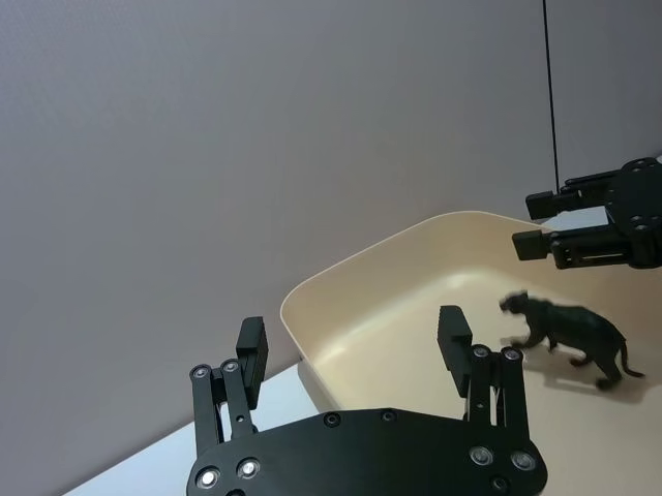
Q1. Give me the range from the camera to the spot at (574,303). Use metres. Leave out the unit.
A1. 0.356

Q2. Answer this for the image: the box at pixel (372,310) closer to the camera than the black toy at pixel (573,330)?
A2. no

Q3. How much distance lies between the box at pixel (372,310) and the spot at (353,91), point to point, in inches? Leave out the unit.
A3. 8.5

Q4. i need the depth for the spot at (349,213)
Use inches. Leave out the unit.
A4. 15.7

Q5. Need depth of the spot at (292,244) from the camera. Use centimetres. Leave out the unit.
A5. 38.1

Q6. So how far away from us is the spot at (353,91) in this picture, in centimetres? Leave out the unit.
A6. 36.4

